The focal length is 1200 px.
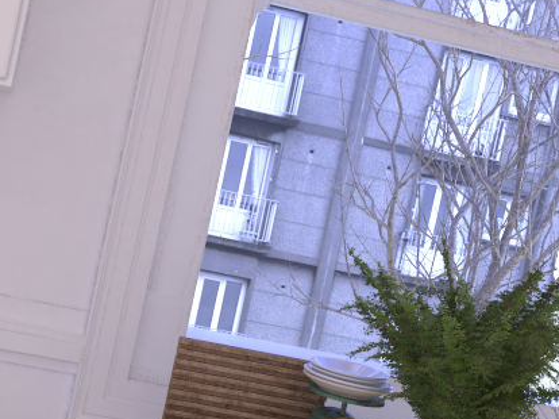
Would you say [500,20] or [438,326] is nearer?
[438,326]

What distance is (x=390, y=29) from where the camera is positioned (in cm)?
269

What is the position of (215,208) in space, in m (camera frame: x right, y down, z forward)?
(-0.32, 0.00, 5.89)

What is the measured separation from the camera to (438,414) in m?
2.03

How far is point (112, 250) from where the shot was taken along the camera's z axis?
8.05ft

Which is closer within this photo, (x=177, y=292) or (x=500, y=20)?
(x=177, y=292)

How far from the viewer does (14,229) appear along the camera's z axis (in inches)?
95.1

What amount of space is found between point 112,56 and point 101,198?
29 centimetres

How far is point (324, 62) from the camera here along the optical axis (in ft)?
19.6

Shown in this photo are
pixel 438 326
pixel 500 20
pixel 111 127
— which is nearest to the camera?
pixel 438 326

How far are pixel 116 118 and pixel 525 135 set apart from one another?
92.4 inches

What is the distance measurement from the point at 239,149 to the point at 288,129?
26 centimetres

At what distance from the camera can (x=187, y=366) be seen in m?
2.20

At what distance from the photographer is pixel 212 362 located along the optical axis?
221 cm

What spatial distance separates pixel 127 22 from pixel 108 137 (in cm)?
24

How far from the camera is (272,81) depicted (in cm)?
591

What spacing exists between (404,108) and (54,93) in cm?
382

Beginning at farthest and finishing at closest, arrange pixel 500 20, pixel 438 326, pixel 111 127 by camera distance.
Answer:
pixel 500 20 > pixel 111 127 > pixel 438 326

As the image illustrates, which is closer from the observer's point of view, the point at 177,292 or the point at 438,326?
the point at 438,326

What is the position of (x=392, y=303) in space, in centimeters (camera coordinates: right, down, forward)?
(18, 15, 198)

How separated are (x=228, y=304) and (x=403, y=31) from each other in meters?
3.40

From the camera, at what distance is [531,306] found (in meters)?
2.00

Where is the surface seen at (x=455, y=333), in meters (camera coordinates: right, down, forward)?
(0.28, 0.20, 1.94)
